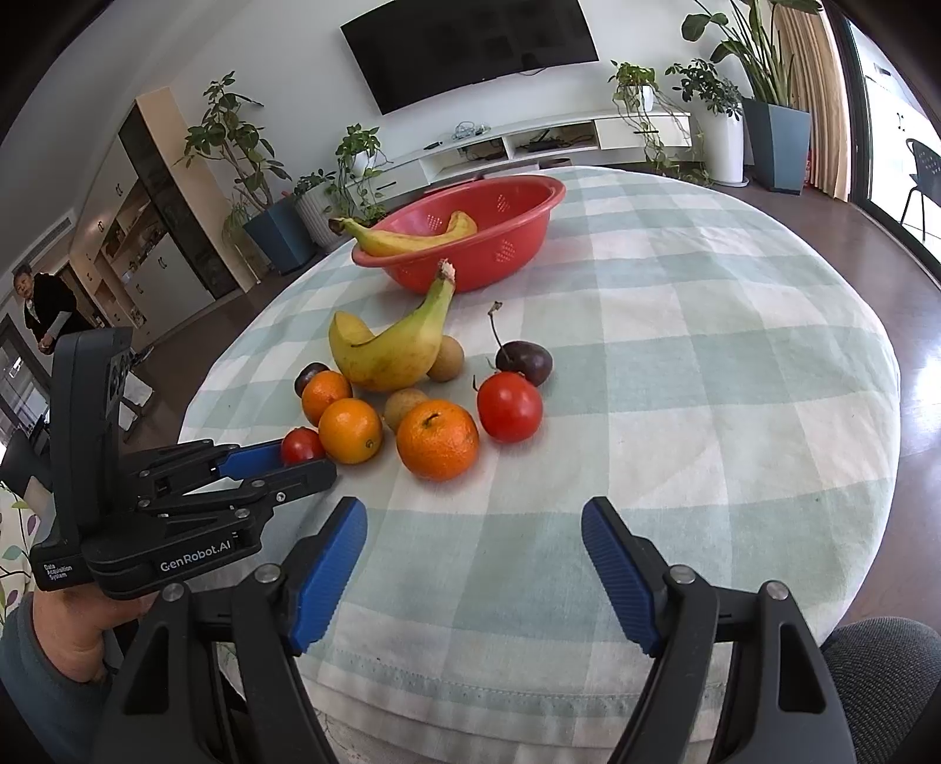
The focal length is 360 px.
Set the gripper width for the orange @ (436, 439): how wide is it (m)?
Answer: 0.036
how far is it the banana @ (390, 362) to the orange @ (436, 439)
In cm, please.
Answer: 5.1
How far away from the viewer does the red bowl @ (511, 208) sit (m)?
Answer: 0.322
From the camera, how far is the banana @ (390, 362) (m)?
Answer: 0.178
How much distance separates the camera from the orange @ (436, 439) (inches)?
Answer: 6.0
